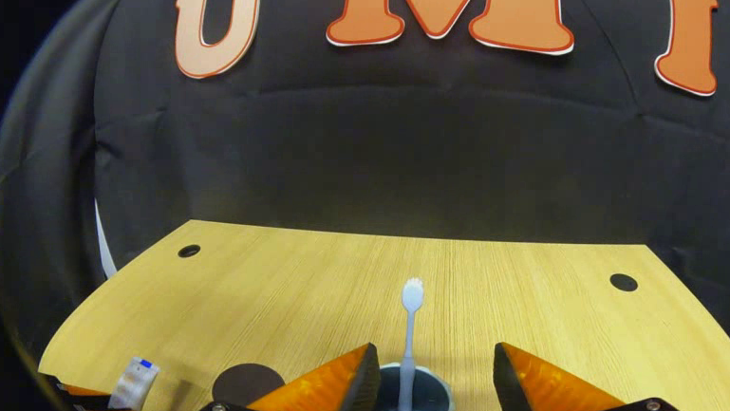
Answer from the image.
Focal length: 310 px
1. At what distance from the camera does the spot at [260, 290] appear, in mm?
420 mm
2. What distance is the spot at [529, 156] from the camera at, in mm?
417 mm
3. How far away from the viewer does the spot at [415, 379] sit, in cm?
18.4 cm
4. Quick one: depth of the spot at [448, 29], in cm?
35.1 cm
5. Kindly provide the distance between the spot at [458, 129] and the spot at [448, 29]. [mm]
175 mm
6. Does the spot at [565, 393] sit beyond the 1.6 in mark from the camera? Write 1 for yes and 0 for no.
1
